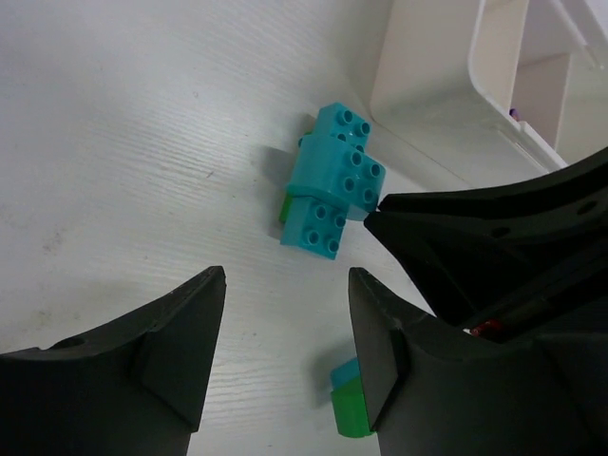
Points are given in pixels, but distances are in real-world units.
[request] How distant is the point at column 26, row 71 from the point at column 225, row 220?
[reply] 11.6 cm
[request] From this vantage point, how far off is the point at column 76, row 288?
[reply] 17.7 cm
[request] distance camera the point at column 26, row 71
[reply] 16.4 cm
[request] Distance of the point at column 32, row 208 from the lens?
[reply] 16.7 cm
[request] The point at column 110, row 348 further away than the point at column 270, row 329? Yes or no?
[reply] no
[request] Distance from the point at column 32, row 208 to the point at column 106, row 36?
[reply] 9.1 cm
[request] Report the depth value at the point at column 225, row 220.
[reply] 22.0 cm
